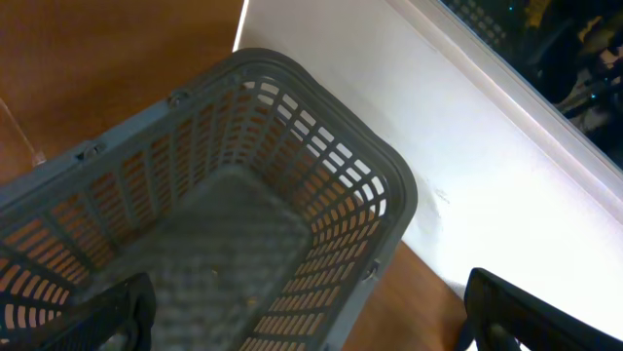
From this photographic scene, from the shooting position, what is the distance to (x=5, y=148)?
1.365 ft

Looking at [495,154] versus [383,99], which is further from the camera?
[383,99]

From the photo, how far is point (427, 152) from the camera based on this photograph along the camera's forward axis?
22.23 inches

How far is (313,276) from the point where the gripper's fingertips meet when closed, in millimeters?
369

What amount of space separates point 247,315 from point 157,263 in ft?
0.533

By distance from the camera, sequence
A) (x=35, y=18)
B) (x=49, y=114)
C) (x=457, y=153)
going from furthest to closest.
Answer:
(x=457, y=153) > (x=49, y=114) > (x=35, y=18)

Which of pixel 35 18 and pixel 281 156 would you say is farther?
pixel 281 156

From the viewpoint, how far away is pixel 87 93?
455 mm

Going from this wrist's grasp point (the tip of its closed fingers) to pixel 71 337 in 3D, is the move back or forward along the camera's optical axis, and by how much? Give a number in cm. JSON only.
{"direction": "back", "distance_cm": 3.3}

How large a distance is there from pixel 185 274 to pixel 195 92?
29.2 cm

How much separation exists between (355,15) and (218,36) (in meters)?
0.273

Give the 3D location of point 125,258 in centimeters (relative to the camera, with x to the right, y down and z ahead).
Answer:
(-27.9, 12.3, 46.6)

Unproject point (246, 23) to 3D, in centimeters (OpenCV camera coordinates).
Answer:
(-13.3, -30.6, 63.3)

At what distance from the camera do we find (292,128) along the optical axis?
0.479 meters

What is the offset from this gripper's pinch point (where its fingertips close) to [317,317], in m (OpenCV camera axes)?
(0.006, 0.116, 0.241)

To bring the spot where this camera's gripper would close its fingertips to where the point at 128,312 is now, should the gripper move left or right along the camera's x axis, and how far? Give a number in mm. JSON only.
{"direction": "left", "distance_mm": 47}

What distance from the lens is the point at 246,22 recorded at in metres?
0.631

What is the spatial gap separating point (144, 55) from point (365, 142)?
37.0 cm

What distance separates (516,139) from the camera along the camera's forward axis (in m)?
0.457

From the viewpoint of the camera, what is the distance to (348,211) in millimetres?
508

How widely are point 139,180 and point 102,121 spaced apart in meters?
0.218

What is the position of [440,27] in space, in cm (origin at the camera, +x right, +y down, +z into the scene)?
(17.5, -20.3, 43.0)

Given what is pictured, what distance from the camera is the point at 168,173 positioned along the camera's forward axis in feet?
1.394

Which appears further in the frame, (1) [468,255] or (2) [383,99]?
(1) [468,255]

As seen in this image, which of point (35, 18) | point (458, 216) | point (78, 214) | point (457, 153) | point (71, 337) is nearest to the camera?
point (71, 337)

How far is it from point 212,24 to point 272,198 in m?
0.335

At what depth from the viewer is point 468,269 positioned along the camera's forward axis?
673 millimetres
